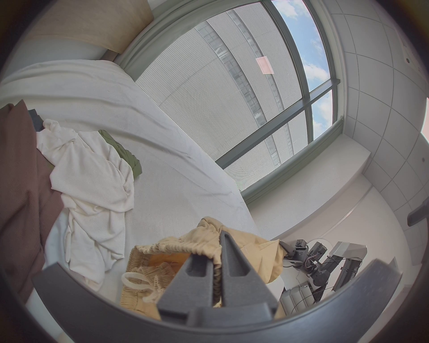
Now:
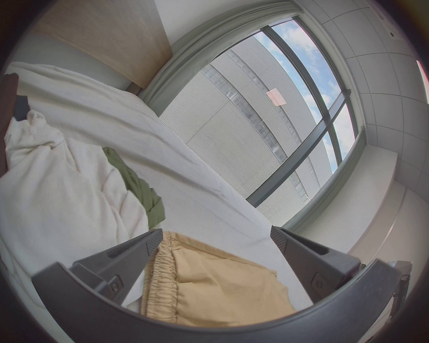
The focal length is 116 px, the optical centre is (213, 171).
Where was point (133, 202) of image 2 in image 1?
[125, 164]
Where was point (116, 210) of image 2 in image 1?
[117, 168]
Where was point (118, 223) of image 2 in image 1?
[120, 175]
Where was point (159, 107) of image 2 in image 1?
[136, 71]
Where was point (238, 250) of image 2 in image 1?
[192, 196]
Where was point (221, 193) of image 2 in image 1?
[188, 155]
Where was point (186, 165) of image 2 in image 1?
[158, 132]
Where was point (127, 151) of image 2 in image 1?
[113, 129]
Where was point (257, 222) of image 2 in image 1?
[220, 181]
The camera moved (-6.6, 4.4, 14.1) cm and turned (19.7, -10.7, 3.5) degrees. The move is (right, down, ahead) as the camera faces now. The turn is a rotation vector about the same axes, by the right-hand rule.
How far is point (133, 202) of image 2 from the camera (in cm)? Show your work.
Same point in image 1: (125, 164)
Lens distortion: too large to triangulate
Depth ≈ 12.5 cm
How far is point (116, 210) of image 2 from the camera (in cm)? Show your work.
Same point in image 1: (117, 168)
Lens distortion: too large to triangulate
Depth ≈ 10.1 cm
